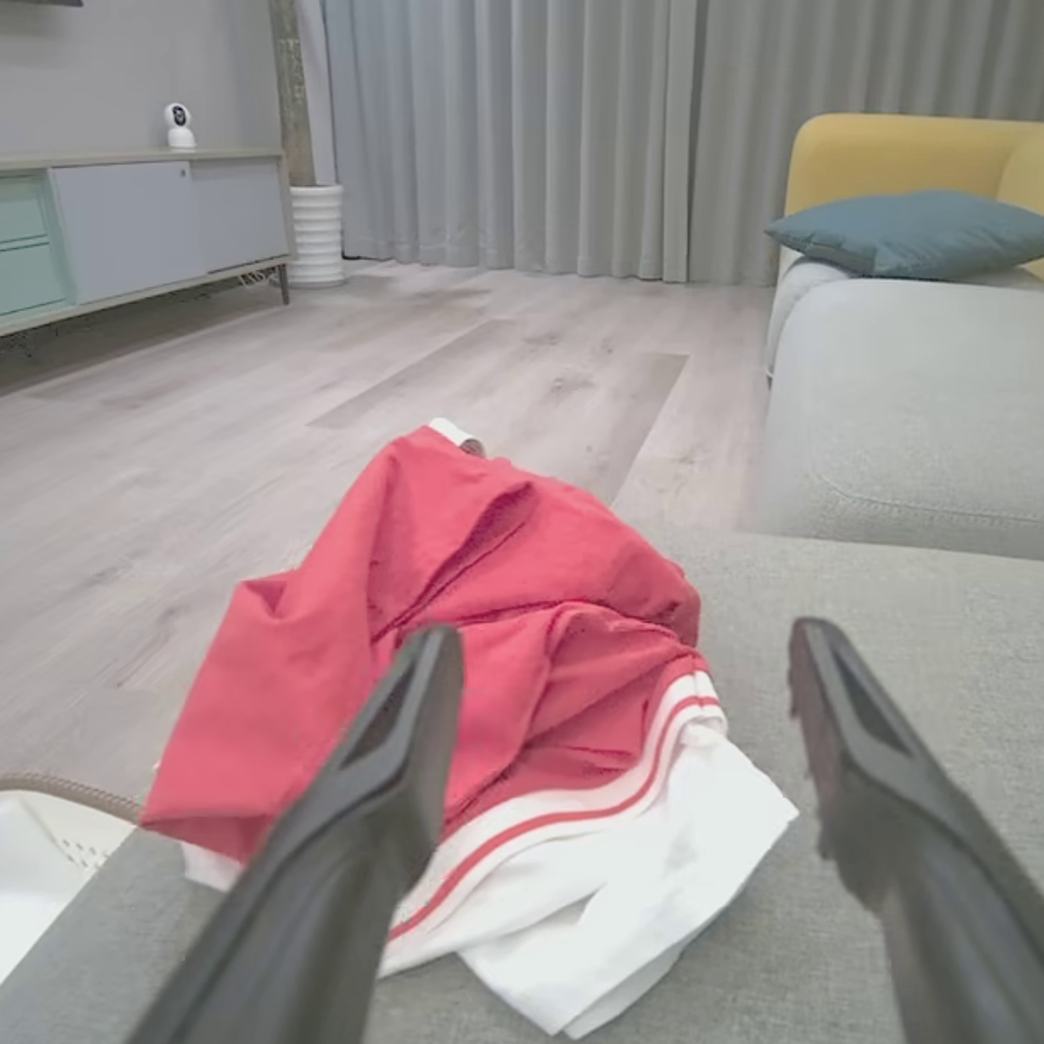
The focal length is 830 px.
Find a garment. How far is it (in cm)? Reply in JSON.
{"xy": [615, 817], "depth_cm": 26.1}
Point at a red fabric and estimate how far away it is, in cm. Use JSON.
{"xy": [472, 545], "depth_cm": 31.3}
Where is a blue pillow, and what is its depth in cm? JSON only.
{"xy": [932, 236], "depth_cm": 161.9}
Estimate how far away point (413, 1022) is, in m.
0.230
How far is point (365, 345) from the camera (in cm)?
243.4
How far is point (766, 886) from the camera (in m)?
0.265
